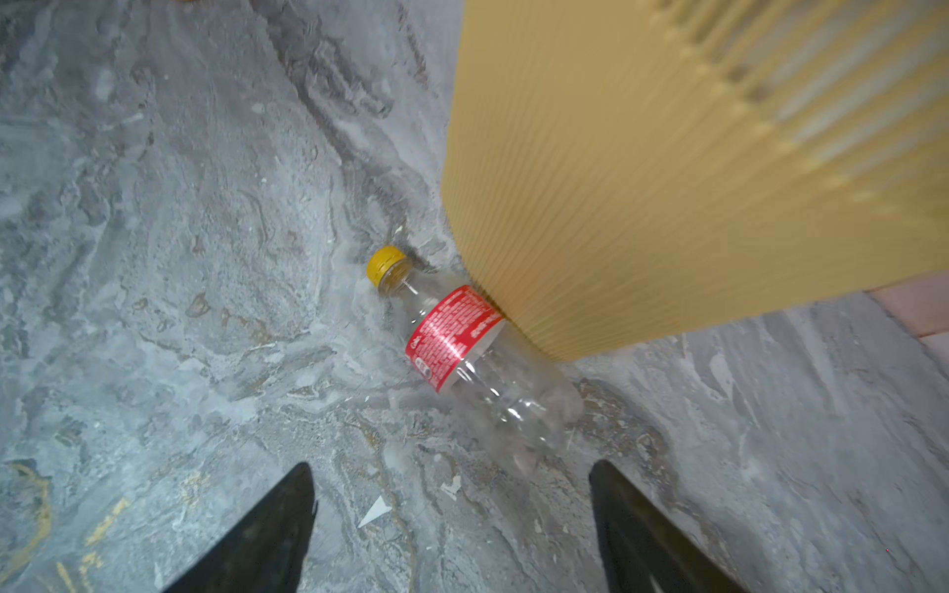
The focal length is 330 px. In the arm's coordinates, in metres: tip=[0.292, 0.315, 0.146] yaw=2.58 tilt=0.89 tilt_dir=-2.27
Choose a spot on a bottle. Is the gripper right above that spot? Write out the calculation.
Bottle: pixel (462, 349)
Spot straight below the gripper: (411, 461)
Gap right in the picture ≈ 0.021 m
Gap up in the picture ≈ 0.055 m
Picture right, in the arm's axes = (cos(yaw), sin(yaw)) = (cos(2.58), sin(2.58)) = (-0.846, 0.533)
Picture up, in the arm's axes = (-sin(yaw), cos(yaw)) = (-0.533, -0.846)
Move = gap right · picture right + gap up · picture up = 0.021 · (-0.846, 0.533) + 0.055 · (-0.533, -0.846) = (-0.047, -0.035) m
Target = tip + move = (0.292, 0.315) + (-0.047, -0.035) = (0.245, 0.280) m
Length of the move = √((-0.047)² + (-0.035)²) = 0.059 m
Lined up (within 0.02 m)? 0.059 ≥ 0.02, so no
